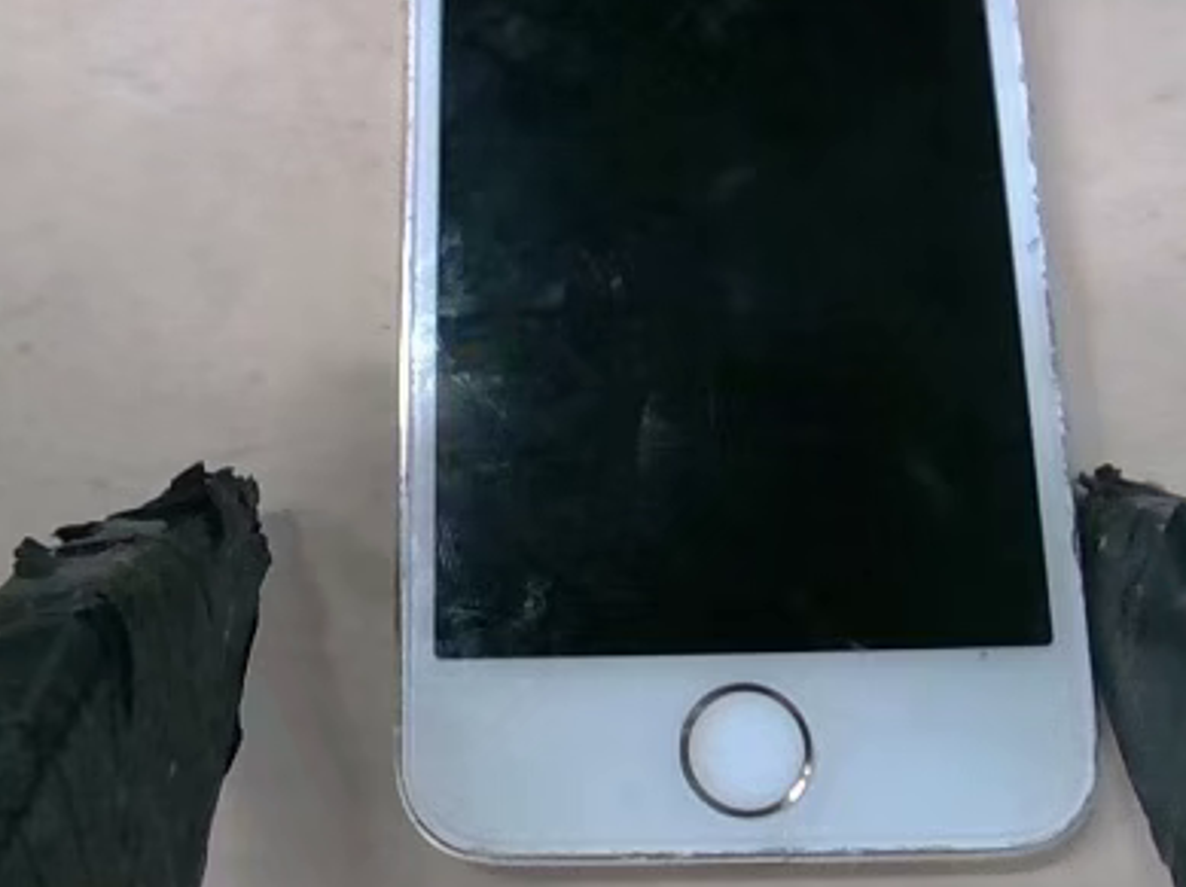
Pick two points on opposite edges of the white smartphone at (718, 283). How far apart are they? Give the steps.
Real size ~ 5.5 cm
Opposite edges: (407, 283), (1044, 283)
Size in the image = 1044 - 407 = 637 px
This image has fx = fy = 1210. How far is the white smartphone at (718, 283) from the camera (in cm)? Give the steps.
Distance = focal length * real size / size in the image = 1210 * 5.5 / 637 = 10.4 cm
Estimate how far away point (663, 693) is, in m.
0.097
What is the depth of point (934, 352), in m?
0.102
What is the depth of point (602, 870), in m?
0.100
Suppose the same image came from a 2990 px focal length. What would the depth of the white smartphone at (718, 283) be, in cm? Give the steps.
Distance = focal length * real size / size in the image = 2990 * 5.5 / 637 = 25.8 cm
